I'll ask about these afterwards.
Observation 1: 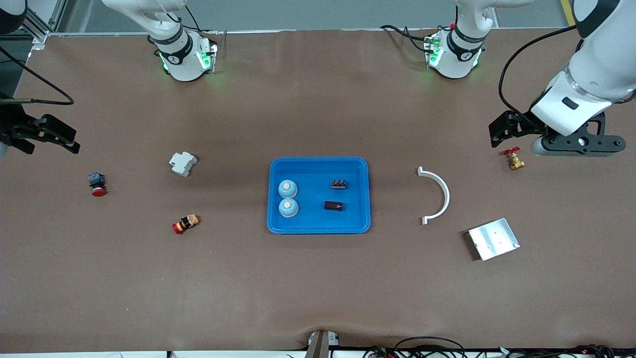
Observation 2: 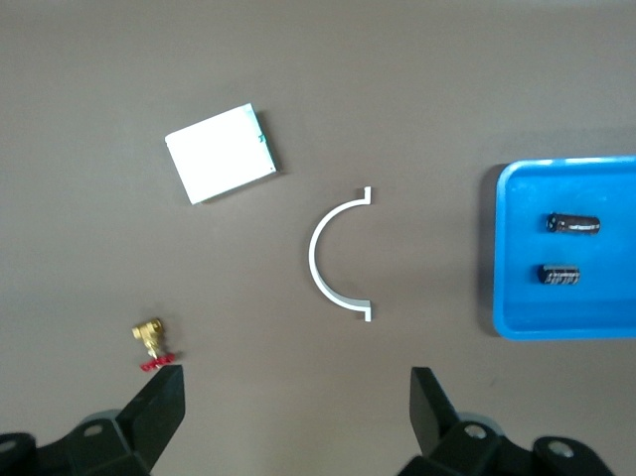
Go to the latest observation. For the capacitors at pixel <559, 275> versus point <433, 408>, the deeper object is the capacitors at pixel <559, 275>.
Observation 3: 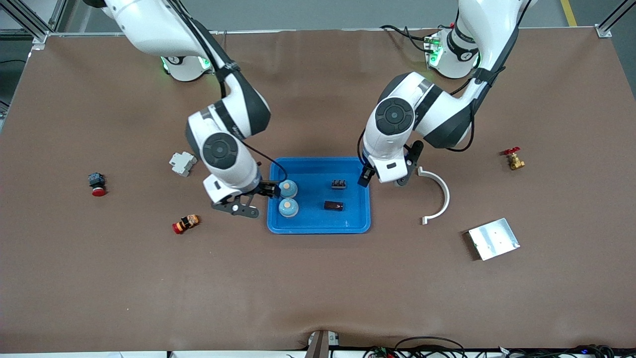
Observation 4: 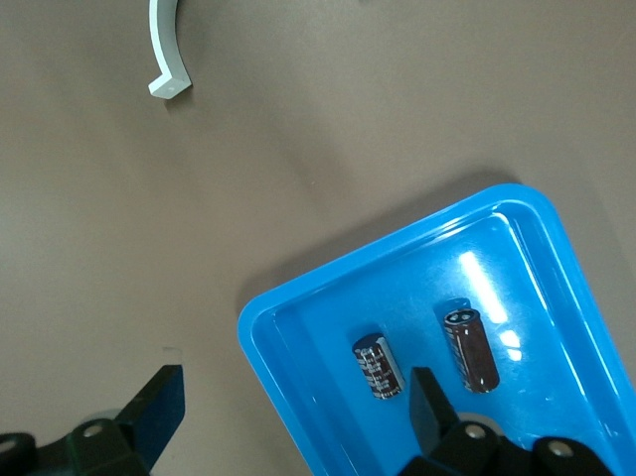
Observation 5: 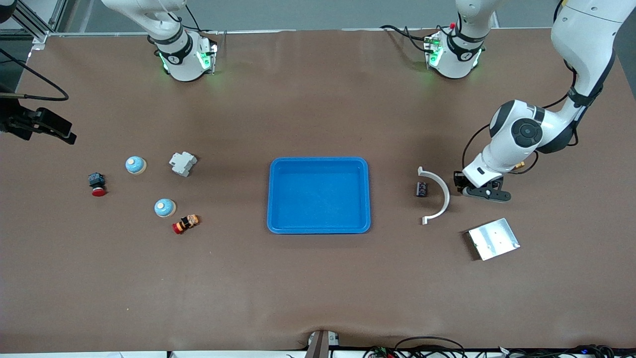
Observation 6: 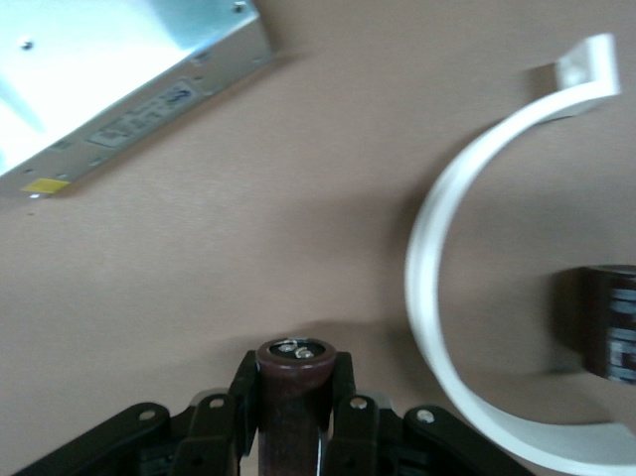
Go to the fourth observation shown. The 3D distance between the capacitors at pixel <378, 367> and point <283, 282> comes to 10.7 centimeters.
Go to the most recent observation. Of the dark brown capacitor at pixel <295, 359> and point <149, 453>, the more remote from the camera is the dark brown capacitor at pixel <295, 359>.
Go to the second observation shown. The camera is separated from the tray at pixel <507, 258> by 57.9 centimeters.
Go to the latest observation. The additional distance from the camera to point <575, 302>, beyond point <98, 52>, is 4.2 centimeters.
